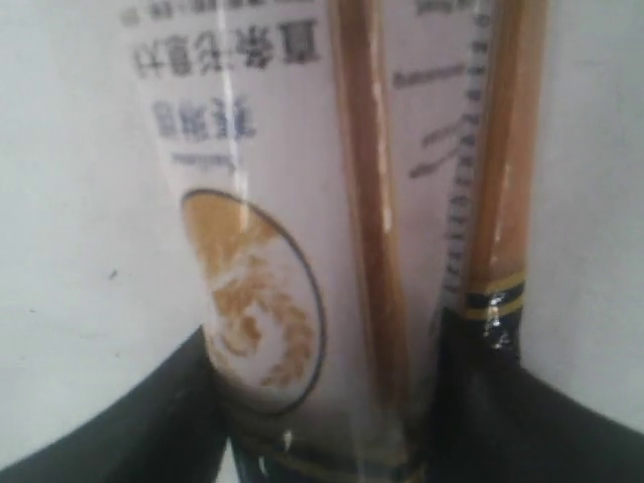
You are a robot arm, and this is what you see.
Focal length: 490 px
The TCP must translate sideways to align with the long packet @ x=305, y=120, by 4 mm to the left.
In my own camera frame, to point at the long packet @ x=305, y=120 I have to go up.
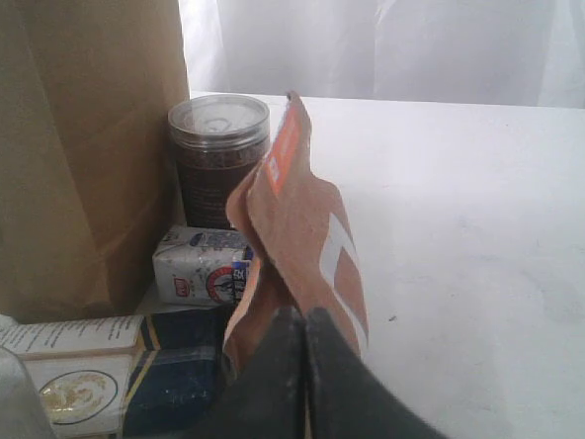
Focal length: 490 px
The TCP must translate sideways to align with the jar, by 51 mm to the left.
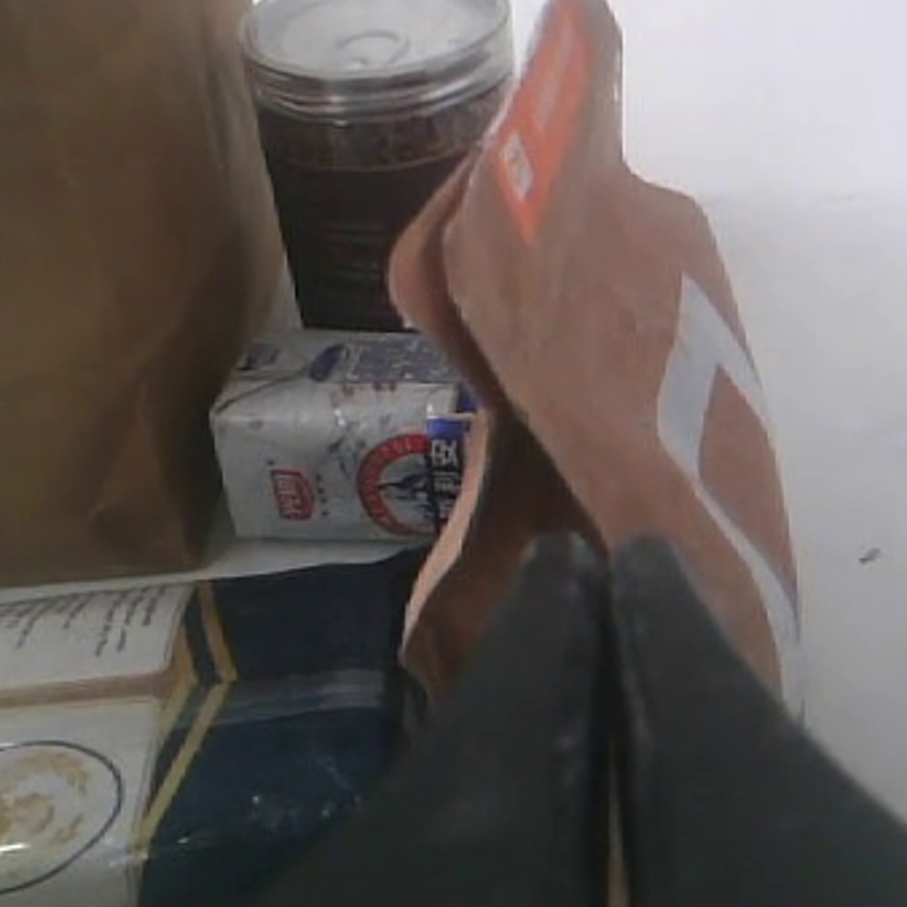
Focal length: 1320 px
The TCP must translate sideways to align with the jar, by 50 mm to the left.
